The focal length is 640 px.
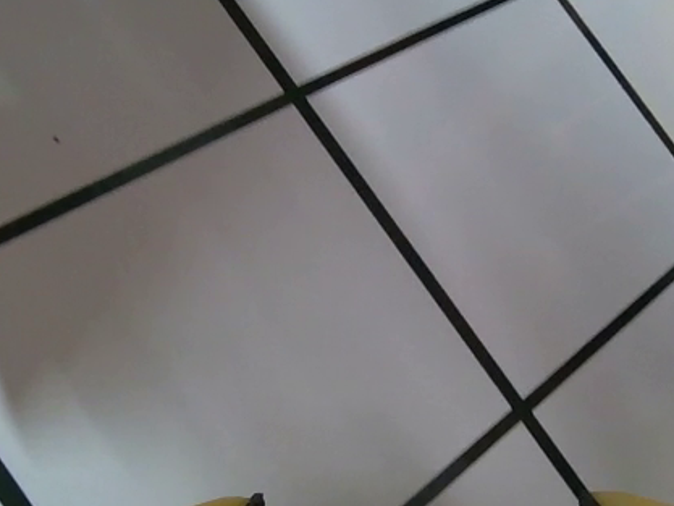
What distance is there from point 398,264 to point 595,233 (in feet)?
0.205

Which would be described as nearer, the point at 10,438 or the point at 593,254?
the point at 10,438

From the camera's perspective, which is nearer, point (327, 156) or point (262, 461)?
point (262, 461)

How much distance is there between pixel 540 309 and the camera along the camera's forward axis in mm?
166

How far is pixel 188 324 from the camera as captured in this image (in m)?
0.145

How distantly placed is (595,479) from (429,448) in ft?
0.152

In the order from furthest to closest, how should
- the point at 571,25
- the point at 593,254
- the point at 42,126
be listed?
the point at 571,25 → the point at 593,254 → the point at 42,126

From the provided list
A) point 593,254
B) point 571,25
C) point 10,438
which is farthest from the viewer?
point 571,25

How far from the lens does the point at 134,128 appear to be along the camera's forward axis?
0.516 feet

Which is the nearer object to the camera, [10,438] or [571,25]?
[10,438]

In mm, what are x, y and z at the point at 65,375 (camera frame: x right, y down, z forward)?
(-55, 25, 136)

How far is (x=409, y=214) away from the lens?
16.7 cm

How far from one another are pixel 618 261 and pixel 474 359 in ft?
0.186

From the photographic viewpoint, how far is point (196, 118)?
0.162m

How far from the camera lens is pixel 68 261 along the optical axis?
0.144 m

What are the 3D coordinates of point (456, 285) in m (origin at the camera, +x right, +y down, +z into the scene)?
(0.031, 0.008, 0.163)

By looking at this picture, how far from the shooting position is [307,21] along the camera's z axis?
17.9 cm

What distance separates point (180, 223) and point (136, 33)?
5.1cm

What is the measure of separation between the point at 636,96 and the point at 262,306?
14.0 cm

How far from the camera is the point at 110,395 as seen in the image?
5.37 inches

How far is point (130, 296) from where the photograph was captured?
0.144m

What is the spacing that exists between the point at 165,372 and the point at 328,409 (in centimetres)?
3.7

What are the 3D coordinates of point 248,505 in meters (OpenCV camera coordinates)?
(-0.012, 0.035, 0.088)
